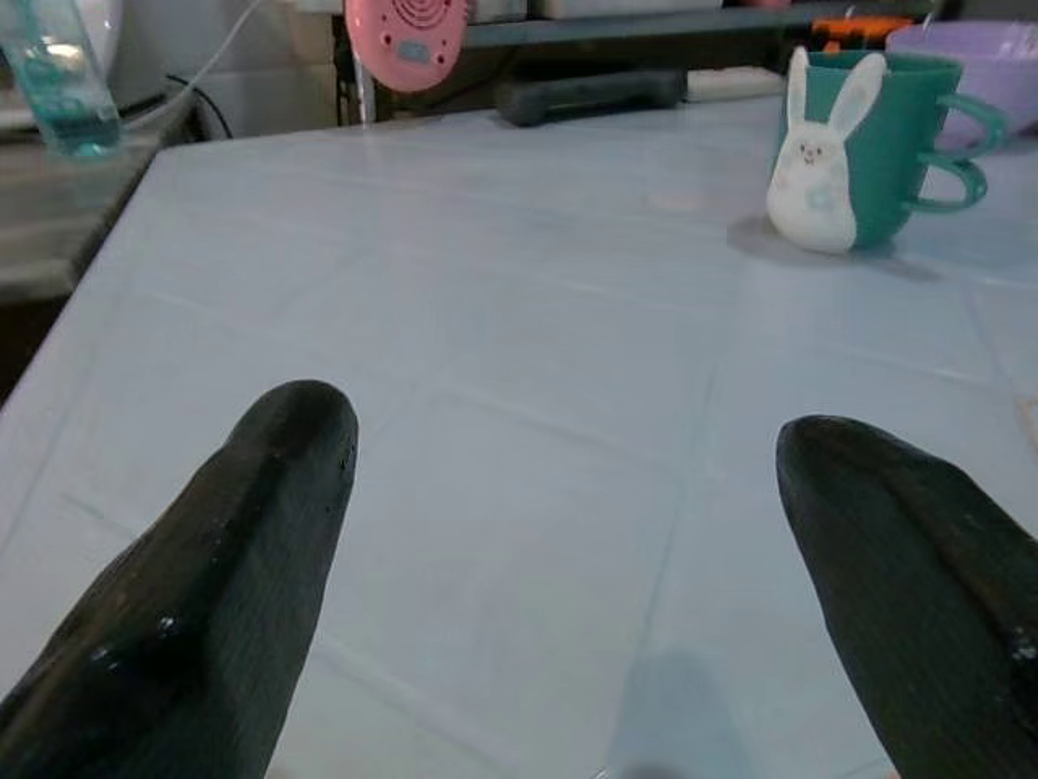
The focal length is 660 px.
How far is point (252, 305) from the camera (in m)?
0.33
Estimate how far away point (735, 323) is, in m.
0.29
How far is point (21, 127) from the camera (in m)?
0.64
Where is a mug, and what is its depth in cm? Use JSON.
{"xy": [860, 150], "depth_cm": 31.6}
